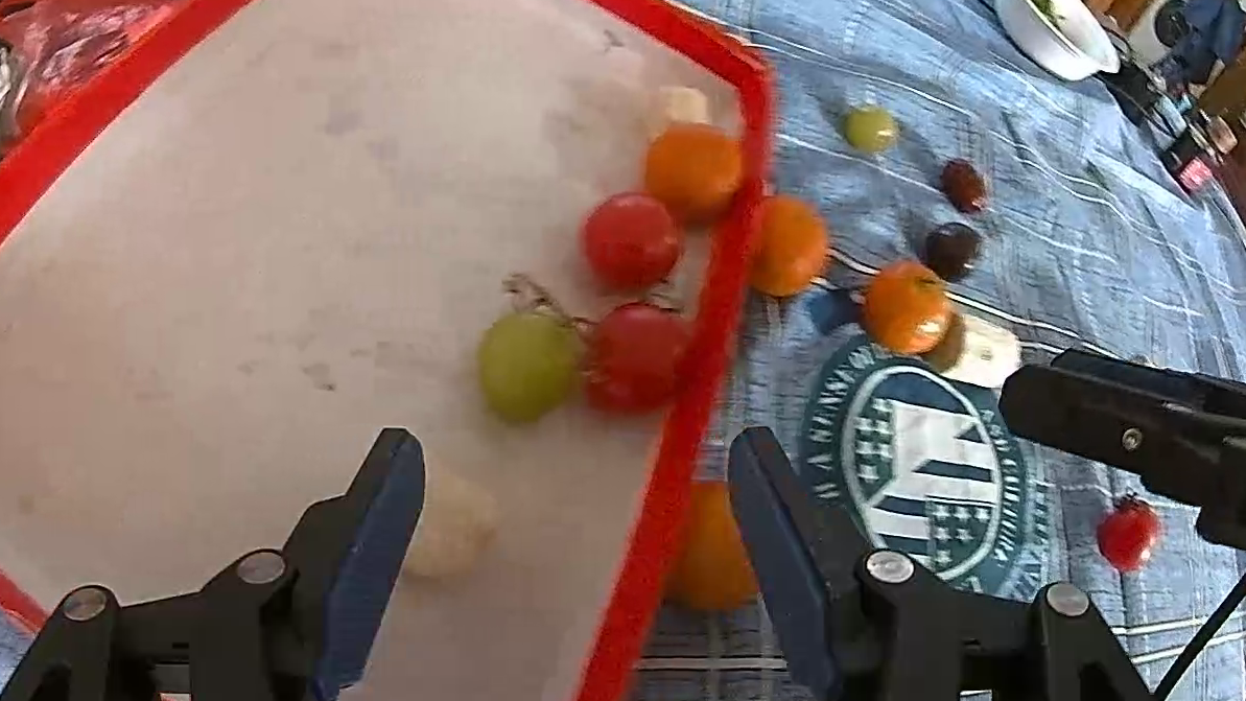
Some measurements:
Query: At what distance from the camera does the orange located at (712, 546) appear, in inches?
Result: roughly 5.8 inches
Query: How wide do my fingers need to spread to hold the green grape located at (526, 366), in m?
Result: roughly 0.027 meters
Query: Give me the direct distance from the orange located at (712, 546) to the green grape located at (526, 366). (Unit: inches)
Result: roughly 2.6 inches
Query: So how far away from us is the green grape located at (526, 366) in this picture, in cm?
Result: roughly 16.1 centimeters
